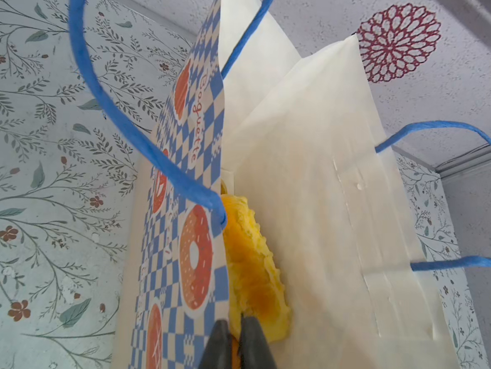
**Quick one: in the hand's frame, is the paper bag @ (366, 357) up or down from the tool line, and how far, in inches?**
down 4.0

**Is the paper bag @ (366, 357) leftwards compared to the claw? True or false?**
false

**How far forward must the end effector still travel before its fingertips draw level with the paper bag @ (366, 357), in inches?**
2.1

